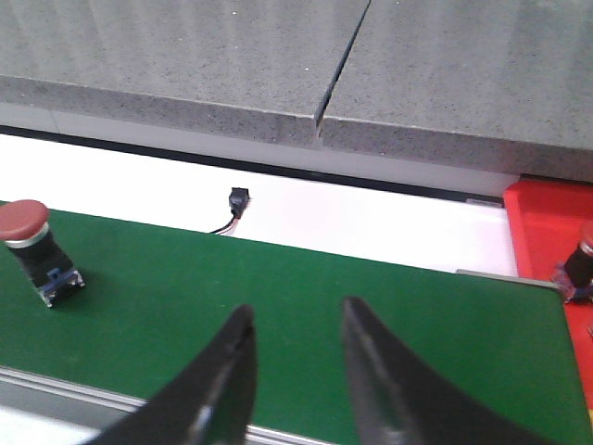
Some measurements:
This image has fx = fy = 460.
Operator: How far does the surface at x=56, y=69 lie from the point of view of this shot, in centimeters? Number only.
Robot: 56.9
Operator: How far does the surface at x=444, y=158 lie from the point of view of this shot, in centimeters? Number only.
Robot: 48.3
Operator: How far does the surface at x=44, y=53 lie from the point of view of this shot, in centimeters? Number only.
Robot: 60.6
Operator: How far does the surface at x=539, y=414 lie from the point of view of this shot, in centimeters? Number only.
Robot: 27.9
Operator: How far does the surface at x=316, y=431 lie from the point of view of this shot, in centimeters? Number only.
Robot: 27.3
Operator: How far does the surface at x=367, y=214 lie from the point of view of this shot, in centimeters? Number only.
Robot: 51.2
